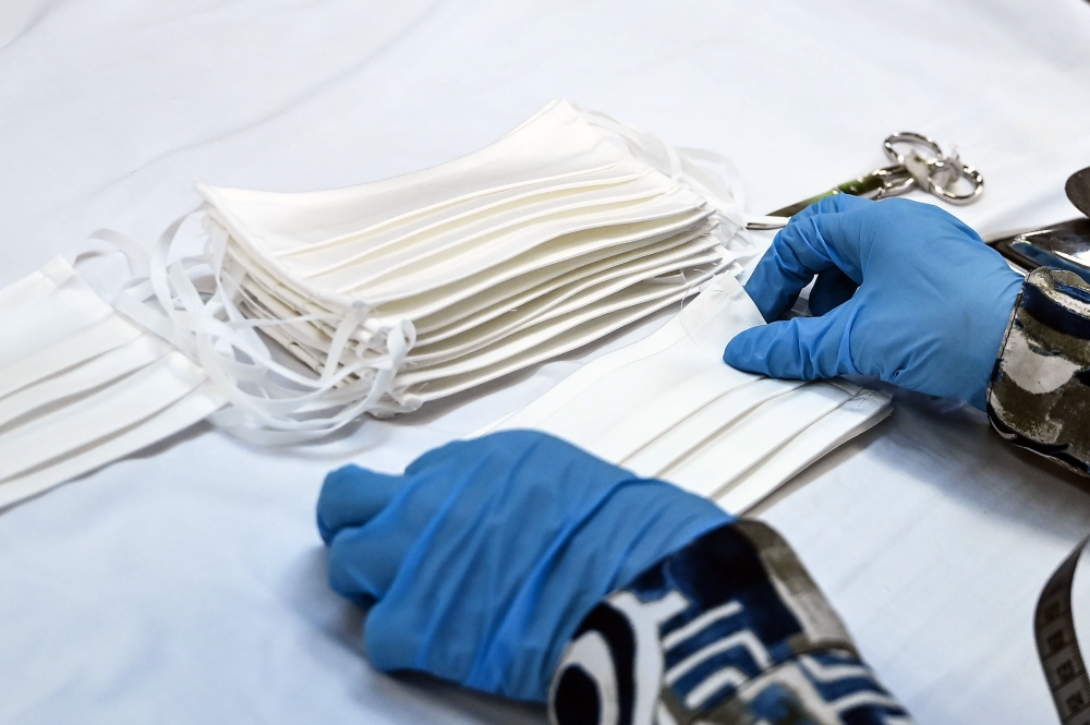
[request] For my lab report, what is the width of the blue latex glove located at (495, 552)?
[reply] 0.081 meters
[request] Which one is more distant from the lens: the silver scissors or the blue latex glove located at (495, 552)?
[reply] the silver scissors
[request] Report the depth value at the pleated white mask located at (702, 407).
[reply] 0.544 meters
